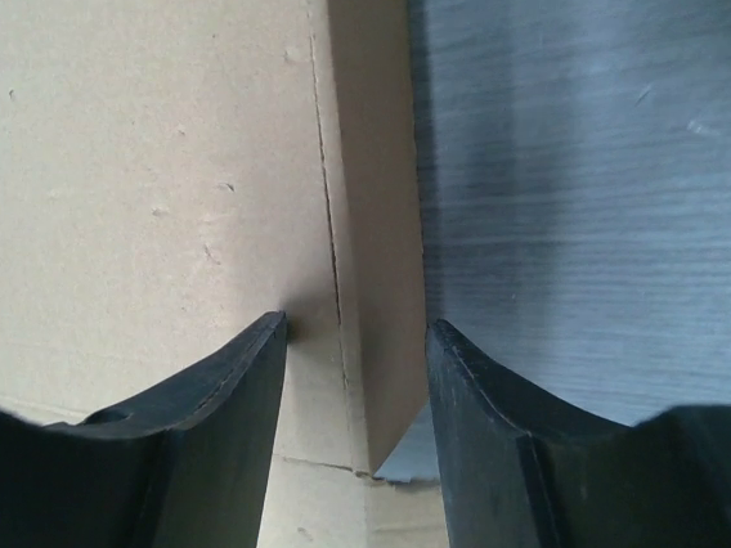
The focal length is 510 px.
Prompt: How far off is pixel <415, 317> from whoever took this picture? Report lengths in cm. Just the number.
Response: 18.2

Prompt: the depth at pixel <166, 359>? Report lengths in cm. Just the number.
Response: 17.2

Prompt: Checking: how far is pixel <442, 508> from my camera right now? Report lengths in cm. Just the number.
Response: 20.7

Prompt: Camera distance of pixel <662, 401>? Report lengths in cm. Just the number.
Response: 16.4

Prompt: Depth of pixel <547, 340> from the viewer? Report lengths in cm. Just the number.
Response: 17.6

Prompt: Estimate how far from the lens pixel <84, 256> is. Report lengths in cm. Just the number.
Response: 17.6

